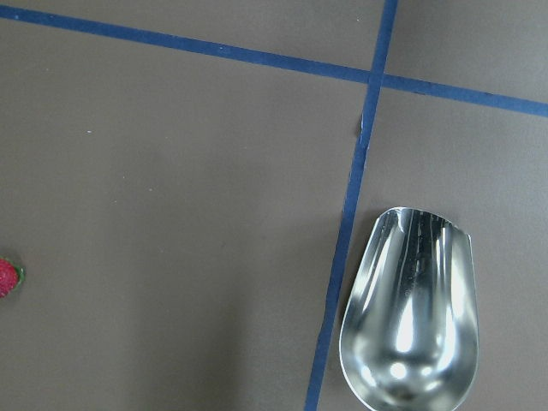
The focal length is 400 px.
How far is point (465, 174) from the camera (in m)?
0.308
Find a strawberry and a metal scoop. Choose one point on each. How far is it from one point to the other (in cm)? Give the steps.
Strawberry: at (12, 276), depth: about 30.6 cm
Metal scoop: at (408, 342), depth: about 29.4 cm
Difference in the image plane: about 30.6 cm
Depth difference = 30.6 - 29.4 = 1.2 cm
Straight-line distance = sqrt(difference in the image plane^2 + depth difference^2) = sqrt(30.6^2 + 1.2^2) = 30.6 cm
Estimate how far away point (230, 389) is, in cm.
31.8
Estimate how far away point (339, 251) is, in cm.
31.2
